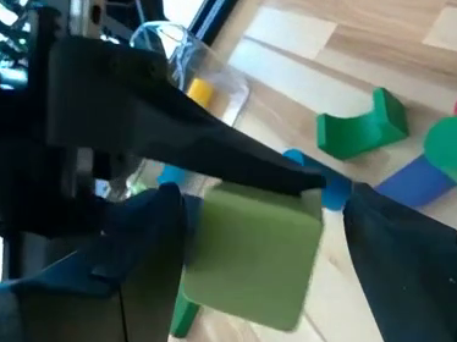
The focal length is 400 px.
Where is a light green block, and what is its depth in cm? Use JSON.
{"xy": [246, 277], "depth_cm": 9.8}
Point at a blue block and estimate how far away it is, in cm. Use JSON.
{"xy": [420, 182], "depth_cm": 24.8}
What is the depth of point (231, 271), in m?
0.098
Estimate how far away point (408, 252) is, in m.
0.073
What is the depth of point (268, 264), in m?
0.096
